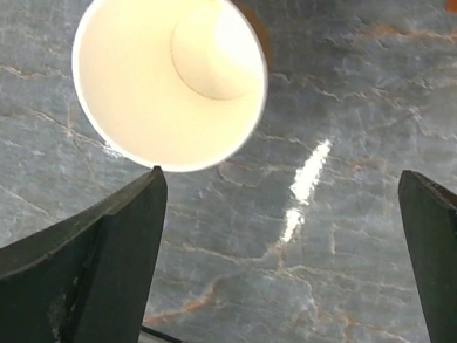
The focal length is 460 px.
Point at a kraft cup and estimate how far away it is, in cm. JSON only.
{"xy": [169, 57], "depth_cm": 28.6}
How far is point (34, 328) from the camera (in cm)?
7.1
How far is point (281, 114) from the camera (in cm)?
29.5
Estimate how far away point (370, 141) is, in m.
0.293
